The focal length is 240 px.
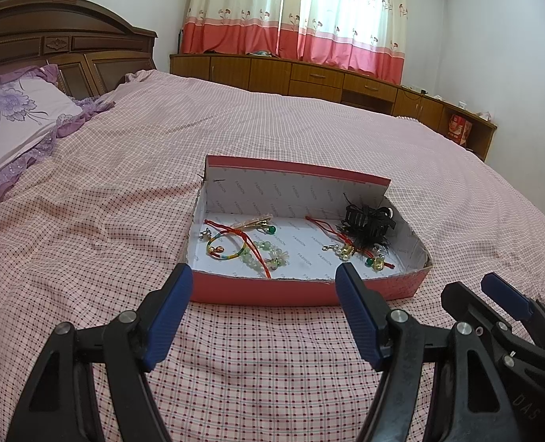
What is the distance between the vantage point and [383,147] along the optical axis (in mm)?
709

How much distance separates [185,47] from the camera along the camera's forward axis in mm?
1781

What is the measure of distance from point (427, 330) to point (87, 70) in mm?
1237

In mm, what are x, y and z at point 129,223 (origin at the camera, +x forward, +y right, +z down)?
(272, -182, 5)

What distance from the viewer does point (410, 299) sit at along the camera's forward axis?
25.2 cm

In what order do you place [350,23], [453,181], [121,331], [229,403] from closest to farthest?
1. [121,331]
2. [229,403]
3. [453,181]
4. [350,23]

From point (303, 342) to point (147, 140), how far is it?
0.56m

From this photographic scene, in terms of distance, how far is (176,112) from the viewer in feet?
2.36

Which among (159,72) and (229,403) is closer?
(229,403)

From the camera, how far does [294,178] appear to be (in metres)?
0.33

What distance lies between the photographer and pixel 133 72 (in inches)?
40.59

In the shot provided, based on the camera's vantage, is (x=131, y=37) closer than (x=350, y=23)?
Yes

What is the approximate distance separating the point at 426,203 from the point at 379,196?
0.19m

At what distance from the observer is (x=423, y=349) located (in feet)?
0.19

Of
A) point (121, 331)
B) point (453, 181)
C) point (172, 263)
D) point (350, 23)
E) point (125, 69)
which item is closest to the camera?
point (121, 331)

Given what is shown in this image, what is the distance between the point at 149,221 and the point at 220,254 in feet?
0.36

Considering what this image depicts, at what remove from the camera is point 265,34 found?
1.84 meters

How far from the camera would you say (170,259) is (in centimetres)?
24.9

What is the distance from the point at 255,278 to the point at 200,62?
7.461 ft

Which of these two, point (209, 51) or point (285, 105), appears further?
point (209, 51)

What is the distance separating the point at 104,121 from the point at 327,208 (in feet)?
2.02

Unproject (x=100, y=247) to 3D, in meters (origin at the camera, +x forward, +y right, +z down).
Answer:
(0.244, -0.211, 0.036)

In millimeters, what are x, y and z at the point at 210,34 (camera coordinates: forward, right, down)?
(1761, -581, -1783)
